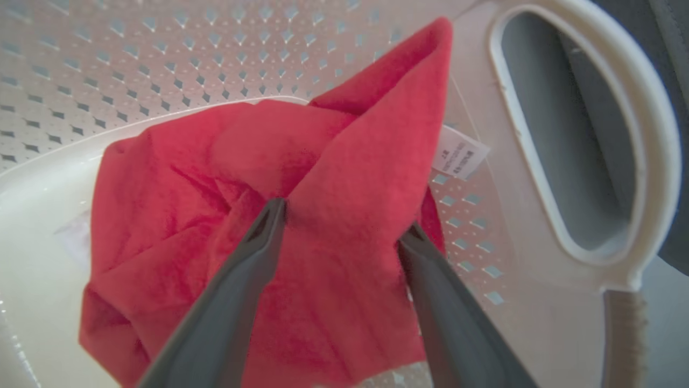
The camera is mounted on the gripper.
Q: What's the depth to the white label at pixel <457, 159>? Give it in inches.
A: 4.8
Q: Identify the one closer to the camera: the surface at <589, 272> or the surface at <293, 365>.
A: surface at <589, 272>
Q: If you measured straight from the surface at <121, 250> to the white label at pixel <457, 159> with a ruler, what would you get? Give it in inches.
A: 7.3
Q: need distance the surface at <84, 132> to the surface at <589, 272>
Give it in inches.
A: 10.3
Q: Is the surface at <208, 43> farther from the camera than the surface at <267, 60>, or is it the other way around?
A: surface at <267, 60>
Q: the depth at the surface at <84, 132>? Give it in inches.
A: 6.0
Q: Report the point-to-point distance between the surface at <267, 60> and the surface at <208, 43>. Give it in inches.
A: 1.3
